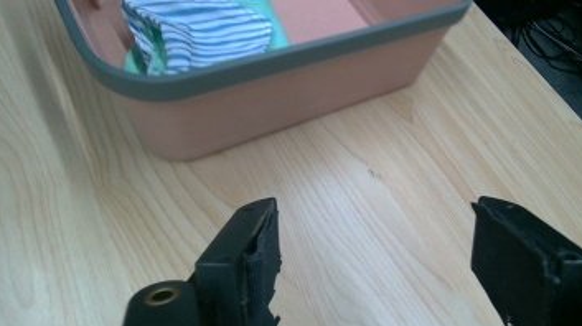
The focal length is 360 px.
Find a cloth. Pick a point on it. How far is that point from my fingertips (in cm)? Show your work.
Where the fingertips would meet: pixel (373, 218), depth ≈ 11.2 cm
Cloth: pixel (193, 33), depth ≈ 26.9 cm
Ahead = object depth − fingertip depth = 26.9 − 11.2 = 15.7 cm
Right of the fingertips ≈ -12.3 cm
Down from the fingertips ≈ -13.0 cm
Straight-line distance = √(ahead² + right² + down²) = √(15.7² + (-12.3)² + (-13.0)²) = 23.8 cm
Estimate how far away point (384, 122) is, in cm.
31.3
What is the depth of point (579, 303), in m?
0.069
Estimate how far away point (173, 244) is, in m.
0.228
